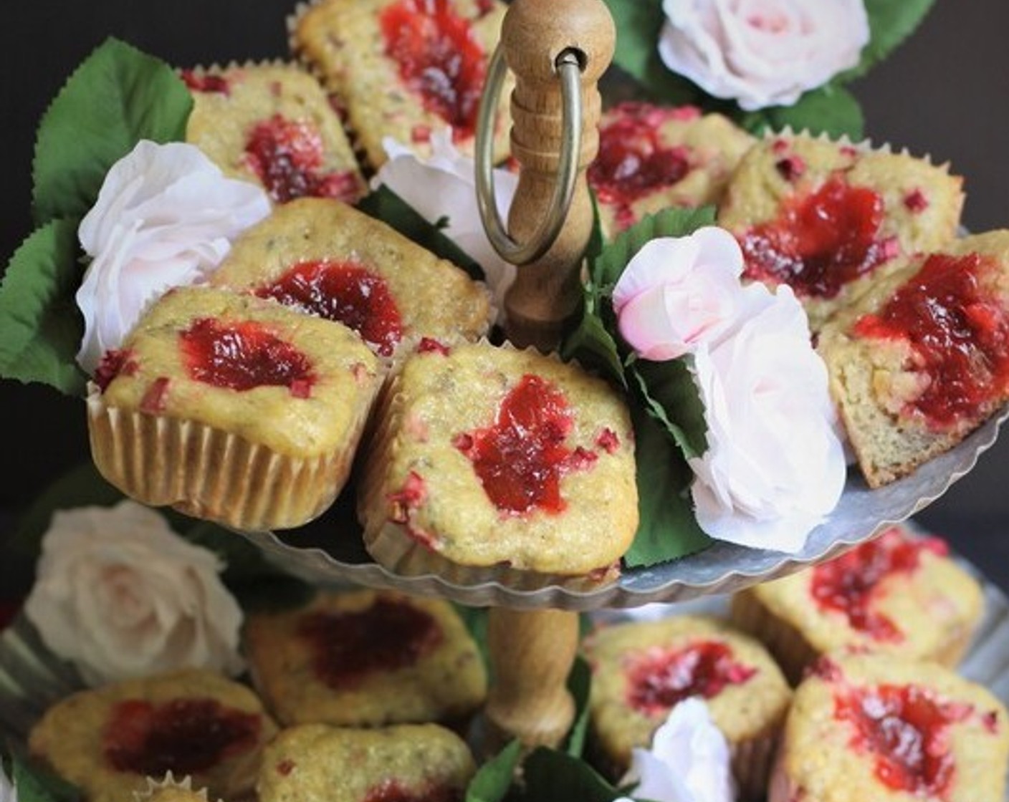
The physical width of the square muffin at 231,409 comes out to seven centimetres.
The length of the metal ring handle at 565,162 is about five centimetres.
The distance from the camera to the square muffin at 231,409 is fifty-eight centimetres.
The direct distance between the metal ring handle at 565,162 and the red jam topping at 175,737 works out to twenty-eight centimetres.
